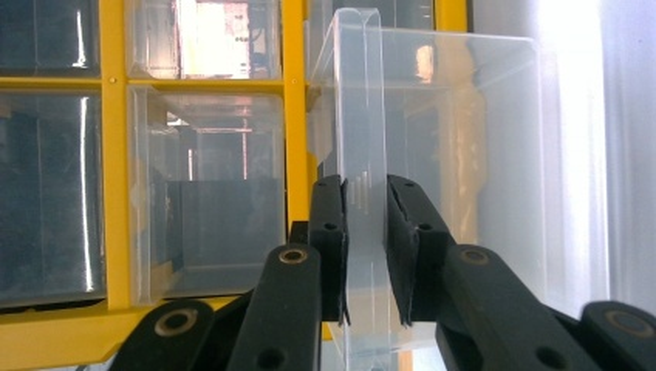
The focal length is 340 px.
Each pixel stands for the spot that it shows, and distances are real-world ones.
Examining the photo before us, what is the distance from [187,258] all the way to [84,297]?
56mm

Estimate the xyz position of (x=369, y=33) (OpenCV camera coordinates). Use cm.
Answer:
(1.1, -4.0, 8.8)

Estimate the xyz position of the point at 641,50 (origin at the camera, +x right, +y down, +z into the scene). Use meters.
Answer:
(0.110, -0.048, 0.118)

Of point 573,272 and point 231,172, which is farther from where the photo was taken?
point 231,172

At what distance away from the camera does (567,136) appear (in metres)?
0.147

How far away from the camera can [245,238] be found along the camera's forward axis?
0.650 ft

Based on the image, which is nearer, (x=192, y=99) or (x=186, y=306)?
(x=186, y=306)

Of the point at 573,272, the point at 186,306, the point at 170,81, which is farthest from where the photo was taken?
the point at 170,81

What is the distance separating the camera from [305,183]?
19.1 centimetres

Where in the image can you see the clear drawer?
(432, 155)

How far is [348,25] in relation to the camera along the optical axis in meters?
0.088

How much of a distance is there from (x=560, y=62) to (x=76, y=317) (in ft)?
0.864

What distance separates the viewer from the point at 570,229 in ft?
0.487

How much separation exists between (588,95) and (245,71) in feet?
0.555

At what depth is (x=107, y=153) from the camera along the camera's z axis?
17.3 cm

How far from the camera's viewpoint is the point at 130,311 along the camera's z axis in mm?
172

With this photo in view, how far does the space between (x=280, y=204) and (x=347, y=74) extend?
4.79 inches

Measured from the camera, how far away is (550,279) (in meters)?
0.160
